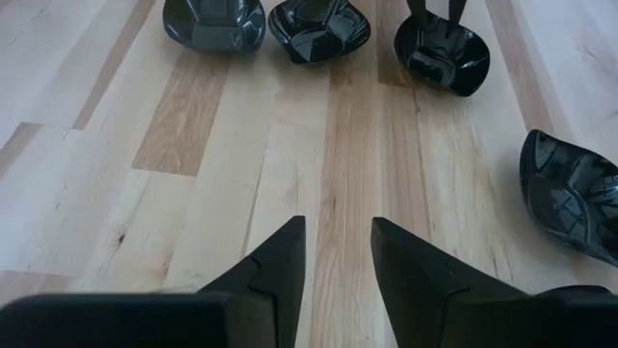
Q1. is pixel column 124, row 94 closer than 560 mm to the camera
A1. Yes

Q2. What's the spatial distance between pixel column 531, row 267 and pixel column 476, row 177?
A2. 72 mm or so.

Q3. Report the depth value at pixel column 531, row 267.
A3. It's about 211 mm away.

